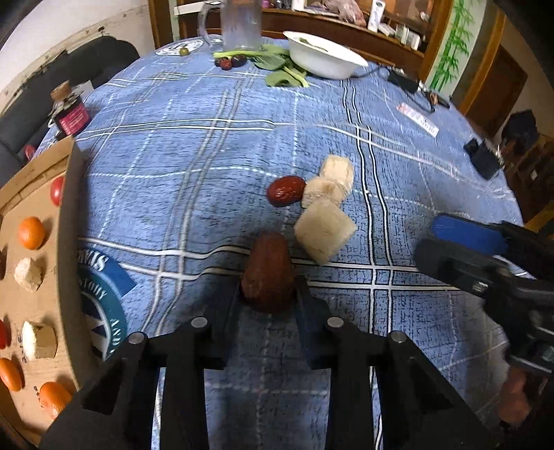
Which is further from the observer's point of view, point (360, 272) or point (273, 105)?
point (273, 105)

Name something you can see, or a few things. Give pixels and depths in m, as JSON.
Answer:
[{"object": "blue checked tabletop", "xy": [208, 145], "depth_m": 0.187}]

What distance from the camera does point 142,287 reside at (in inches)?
4.71

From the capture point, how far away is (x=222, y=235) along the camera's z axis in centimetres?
14.0

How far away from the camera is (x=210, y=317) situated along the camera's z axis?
81mm

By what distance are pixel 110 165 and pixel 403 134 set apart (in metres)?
0.361

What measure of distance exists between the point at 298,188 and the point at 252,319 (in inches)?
3.67

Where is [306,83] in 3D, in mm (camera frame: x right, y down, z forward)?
(56, -205, 252)

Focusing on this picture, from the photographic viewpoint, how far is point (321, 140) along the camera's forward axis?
187mm

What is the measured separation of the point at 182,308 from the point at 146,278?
3.4 cm

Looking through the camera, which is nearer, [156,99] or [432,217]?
[432,217]

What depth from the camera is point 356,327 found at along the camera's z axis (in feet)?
0.236

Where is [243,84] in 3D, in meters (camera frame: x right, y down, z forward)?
(-0.033, -0.201, 0.253)

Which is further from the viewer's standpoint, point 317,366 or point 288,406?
point 288,406

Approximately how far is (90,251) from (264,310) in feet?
0.473

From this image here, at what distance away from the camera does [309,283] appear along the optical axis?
131 mm

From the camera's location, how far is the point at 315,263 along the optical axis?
0.137m

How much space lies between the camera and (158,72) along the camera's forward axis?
0.918 feet
